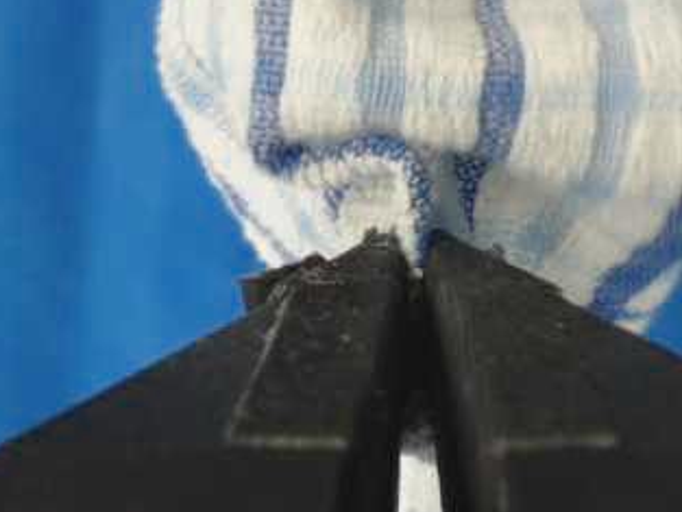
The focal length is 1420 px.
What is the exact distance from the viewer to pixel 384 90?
0.140 m

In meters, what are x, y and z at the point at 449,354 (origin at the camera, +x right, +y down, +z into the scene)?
(0.009, 0.008, 0.118)

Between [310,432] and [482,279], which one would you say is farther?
[482,279]

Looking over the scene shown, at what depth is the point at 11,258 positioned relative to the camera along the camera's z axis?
31.9 centimetres

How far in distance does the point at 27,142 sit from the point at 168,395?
233mm

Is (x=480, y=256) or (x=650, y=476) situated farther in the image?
(x=480, y=256)

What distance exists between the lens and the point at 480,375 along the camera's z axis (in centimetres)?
10.2

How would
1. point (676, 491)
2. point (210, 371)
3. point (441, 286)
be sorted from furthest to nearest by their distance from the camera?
point (441, 286), point (210, 371), point (676, 491)

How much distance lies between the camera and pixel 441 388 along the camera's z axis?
13.0cm

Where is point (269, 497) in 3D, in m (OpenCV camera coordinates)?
(-0.004, 0.014, 0.083)

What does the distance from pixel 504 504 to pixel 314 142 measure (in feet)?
0.202

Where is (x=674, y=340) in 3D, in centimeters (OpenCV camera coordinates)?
(7.5, 1.9, 31.5)

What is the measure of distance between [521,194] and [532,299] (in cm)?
3.1

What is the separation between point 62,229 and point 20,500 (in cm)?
24.2

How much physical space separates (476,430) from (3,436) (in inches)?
9.18

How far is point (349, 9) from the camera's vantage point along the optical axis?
13.9 centimetres

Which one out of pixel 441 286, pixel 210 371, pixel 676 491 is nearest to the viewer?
pixel 676 491

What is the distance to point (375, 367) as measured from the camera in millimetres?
106

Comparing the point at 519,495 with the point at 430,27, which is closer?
the point at 519,495

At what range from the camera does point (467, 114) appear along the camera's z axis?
0.143 meters

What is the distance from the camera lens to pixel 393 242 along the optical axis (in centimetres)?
14.1

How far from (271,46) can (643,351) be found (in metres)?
0.050

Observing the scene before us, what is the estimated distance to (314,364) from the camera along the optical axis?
4.18 inches
